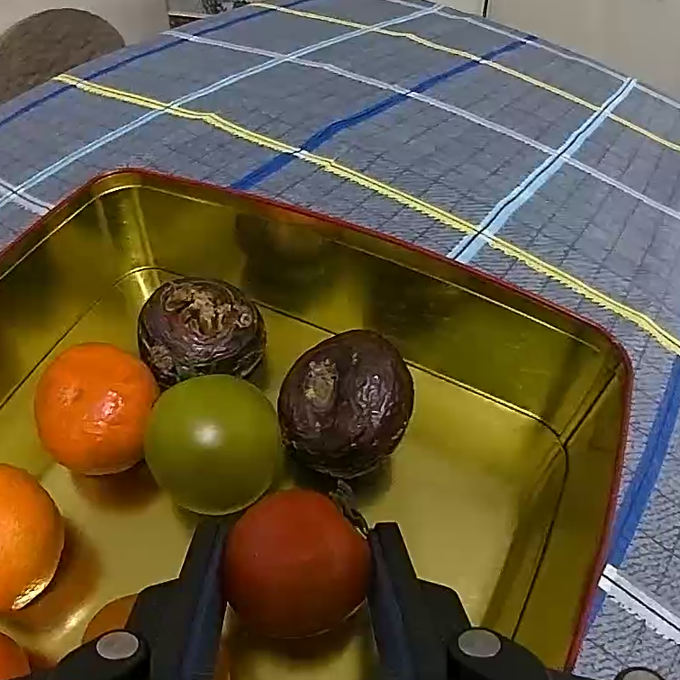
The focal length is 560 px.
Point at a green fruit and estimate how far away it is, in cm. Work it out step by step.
Pixel: (214, 442)
Endpoints: (145, 458), (280, 431)
Size in the image = √((280 − 145)² + (458 − 431)²) = 138 px
True size ≈ 3.5 cm
Distance = focal length × true size ÷ size in the image = 560 × 3.5 ÷ 138 = 14.2 cm
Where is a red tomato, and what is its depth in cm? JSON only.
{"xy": [295, 560], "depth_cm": 10.5}
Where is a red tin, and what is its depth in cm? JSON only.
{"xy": [490, 317], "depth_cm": 14.7}
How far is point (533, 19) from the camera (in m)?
0.752
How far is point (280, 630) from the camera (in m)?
0.108
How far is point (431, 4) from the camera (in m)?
0.456
